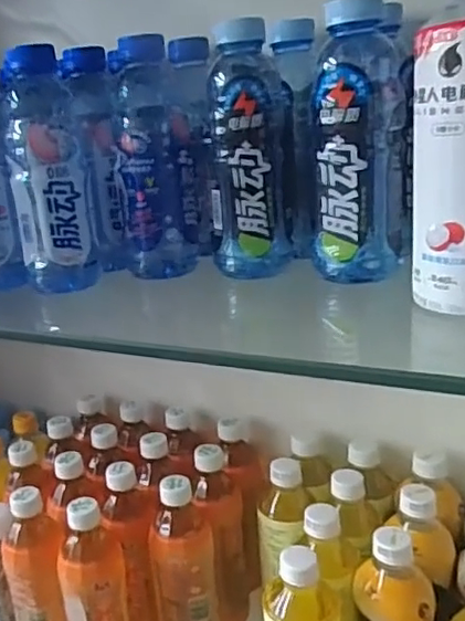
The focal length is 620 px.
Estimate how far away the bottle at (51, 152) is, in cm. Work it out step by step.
Endpoints: (30, 43), (64, 292)
Actual size ≈ 22.3 cm
Apparent size = sqrt((64 - 30)^2 + (292 - 43)^2) = 251 px
Distance = focal length * actual size / apparent size = 620 * 22.3 / 251 = 55.1 cm
